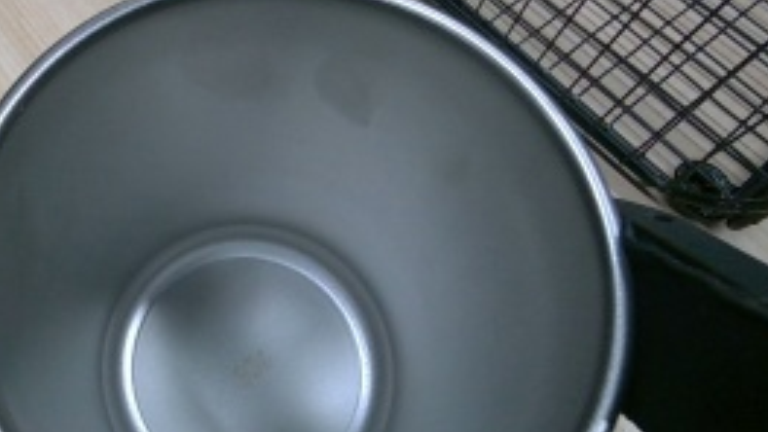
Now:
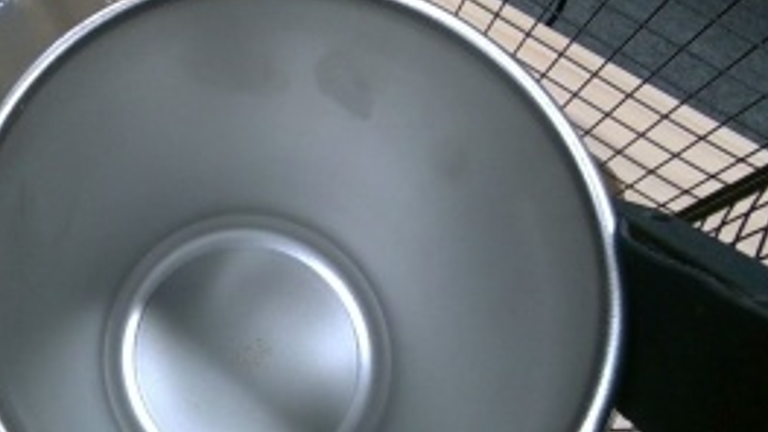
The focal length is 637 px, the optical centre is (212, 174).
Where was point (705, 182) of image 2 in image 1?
out of view
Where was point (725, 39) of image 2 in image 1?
out of view
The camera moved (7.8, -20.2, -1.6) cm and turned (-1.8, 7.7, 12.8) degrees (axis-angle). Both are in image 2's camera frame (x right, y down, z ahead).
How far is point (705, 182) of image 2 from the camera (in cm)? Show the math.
In image 1: out of view, so can't triangulate
Depth ≈ 31.3 cm
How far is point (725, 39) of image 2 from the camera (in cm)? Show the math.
In image 1: out of view, so can't triangulate
Depth ≈ 110.5 cm
